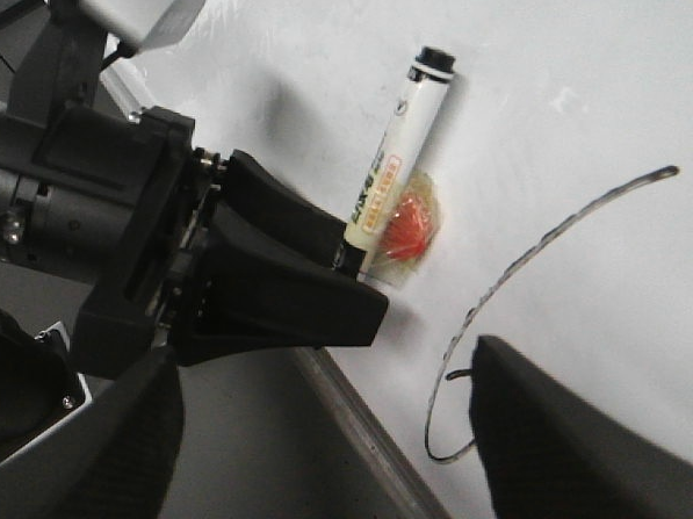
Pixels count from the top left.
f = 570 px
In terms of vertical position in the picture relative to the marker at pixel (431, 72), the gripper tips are further down.
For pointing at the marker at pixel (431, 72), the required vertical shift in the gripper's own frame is up.
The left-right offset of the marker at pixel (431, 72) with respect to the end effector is 4cm right.
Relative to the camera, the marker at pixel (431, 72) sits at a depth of 21cm.
